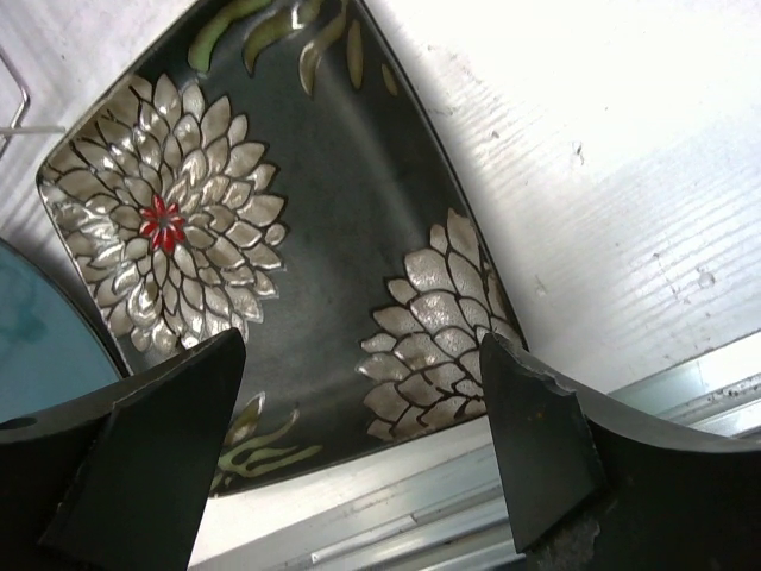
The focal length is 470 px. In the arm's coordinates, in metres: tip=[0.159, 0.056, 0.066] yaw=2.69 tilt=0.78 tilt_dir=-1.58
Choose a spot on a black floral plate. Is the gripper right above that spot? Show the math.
Black floral plate: at (257, 184)
Spot straight below the gripper: (409, 312)
Offset right in the picture ≈ -0.074 m
Offset up in the picture ≈ 0.051 m
Picture right, in the arm's axes = (cos(yaw), sin(yaw)) = (cos(2.69), sin(2.69)) = (-0.900, 0.436)
Picture up, in the arm's axes = (-sin(yaw), cos(yaw)) = (-0.436, -0.900)
Move = offset right × picture right + offset up × picture up = -0.074 × (-0.900, 0.436) + 0.051 × (-0.436, -0.900) = (0.044, -0.078) m
Goal = tip + move = (0.159, 0.056) + (0.044, -0.078) = (0.203, -0.022) m
Distance to move = √(0.044² + (-0.078)²) = 0.090 m
Lined up (within 0.02 m)? 0.090 ≥ 0.02, so no
